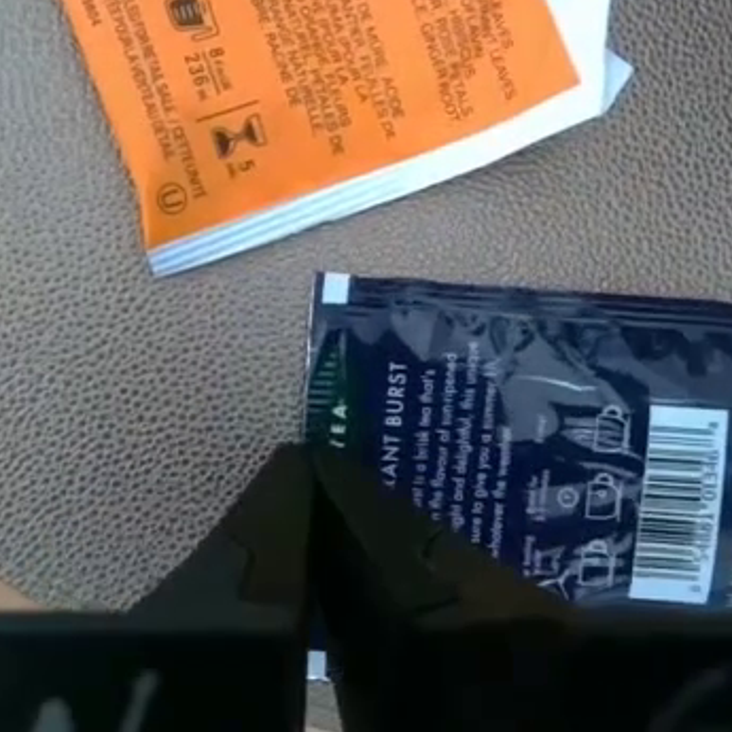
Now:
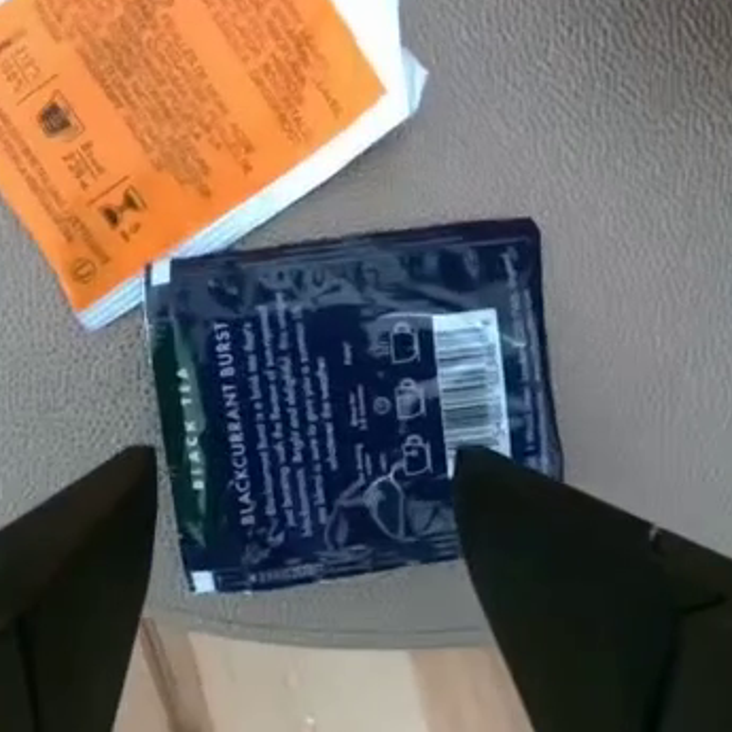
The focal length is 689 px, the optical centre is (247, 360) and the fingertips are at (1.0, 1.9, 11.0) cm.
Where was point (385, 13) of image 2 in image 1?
out of view
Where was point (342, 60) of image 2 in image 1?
[531, 39]
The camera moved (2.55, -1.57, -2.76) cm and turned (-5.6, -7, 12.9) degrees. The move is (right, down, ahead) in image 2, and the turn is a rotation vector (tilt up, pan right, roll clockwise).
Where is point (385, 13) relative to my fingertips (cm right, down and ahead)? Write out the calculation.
In image 1: out of view, so can't triangulate
Depth by eye ~ 12.1 cm
Right of the camera = (x - centre x) * depth / focal length = (385 - 247) * 12.1 / 689 = 2.4 cm
Down from the camera = (y - centre y) * depth / focal length = (13 - 360) * 12.1 / 689 = -6.1 cm
From the fingertips = (right, down, depth) - fingertips = (2.4, -6.1, 12.1) - (1.0, 1.9, 11.0) = (1.4, -8.0, 1.1) cm
Between the fingers? no
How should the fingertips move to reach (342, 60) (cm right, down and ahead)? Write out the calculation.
In image 1: (531, 39)
Lens distortion: small
Corrected for the turn = (531, 39) rotated by (5.6, 7, -12.9) degrees = (557, -141)
Parallax in x = 557 - 342 = 215 px
Pixels from centre = 557 - 247 = 310 px
Depth = (focal length * move right - pixels from centre * move ahead) / parallax = (689 * 2.55 - 310 * (-2.76)) / 215 = (1756.95 - (-855.6)) / 215 = 2612.55 / 215 = 12.2 cm
Right of the camera = (x - centre x) * depth / focal length = (342 - 247) * 12.2 / 689 = 1.7 cm
Down from the camera = (y - centre y) * depth / focal length = (60 - 360) * 12.2 / 689 = -5.3 cm
From the fingertips = (right, down, depth) - fingertips = (1.7, -5.3, 12.2) - (1.0, 1.9, 11.0) = (0.7, -7.2, 1.2) cm
Between the fingers? no
